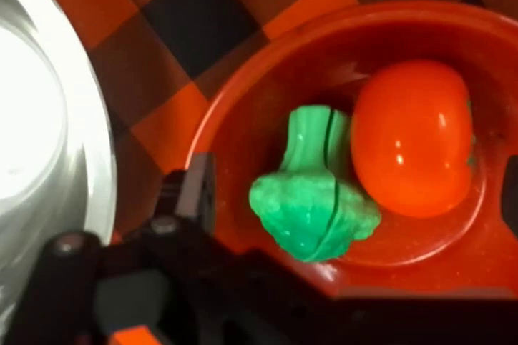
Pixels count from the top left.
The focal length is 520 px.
(1) If the robot turns its camera a little to the right, does the red toy tomato near (411, 118) move toward the middle of the view?
Solution: yes
(2) Relative to the red toy tomato near (411, 118), is steering to the right a move toward or away from it?
Solution: toward
